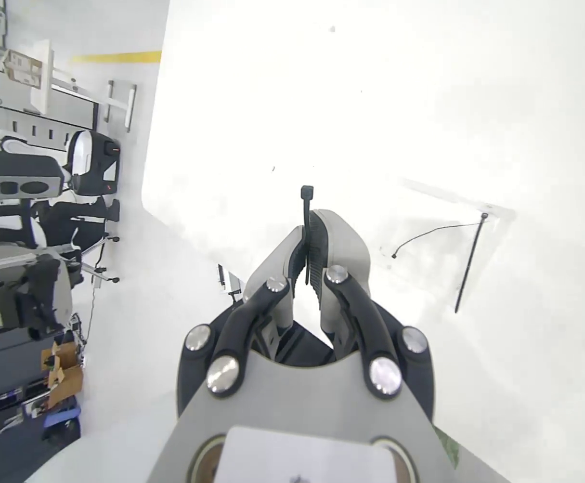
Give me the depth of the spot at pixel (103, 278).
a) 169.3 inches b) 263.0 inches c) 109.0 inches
c
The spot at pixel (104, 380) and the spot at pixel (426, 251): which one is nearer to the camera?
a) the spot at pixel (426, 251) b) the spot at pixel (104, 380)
a
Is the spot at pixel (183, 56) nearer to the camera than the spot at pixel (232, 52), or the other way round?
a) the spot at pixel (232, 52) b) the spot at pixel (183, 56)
a
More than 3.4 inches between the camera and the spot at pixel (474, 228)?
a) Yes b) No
a
